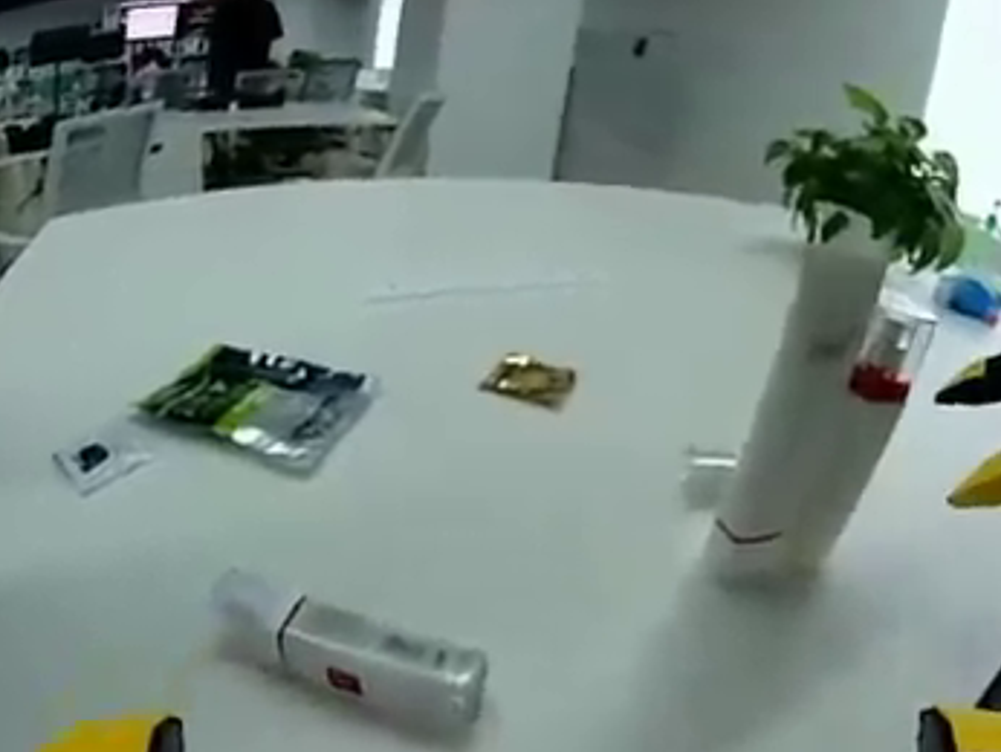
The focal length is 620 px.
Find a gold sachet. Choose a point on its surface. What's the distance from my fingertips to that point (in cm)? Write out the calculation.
Where the fingertips would meet: at (539, 678), depth ≈ 12.4 cm
Gold sachet: at (527, 377), depth ≈ 48.6 cm
Ahead = object depth - fingertip depth = 48.6 - 12.4 = 36.2 cm
Right of the fingertips ≈ -1.6 cm
Down from the fingertips ≈ -10.1 cm
Total distance = √(ahead² + right² + down²) = √(36.2² + (-1.6)² + (-10.1)²) = 37.6 cm
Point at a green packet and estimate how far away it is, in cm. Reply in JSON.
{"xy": [256, 403], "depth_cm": 39.1}
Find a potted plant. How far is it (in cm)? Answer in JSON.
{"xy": [872, 183], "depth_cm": 86.5}
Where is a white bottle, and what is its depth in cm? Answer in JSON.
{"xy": [371, 660], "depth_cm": 22.2}
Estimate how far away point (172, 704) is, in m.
0.21
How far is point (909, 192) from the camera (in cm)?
84.7
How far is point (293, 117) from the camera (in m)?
2.23
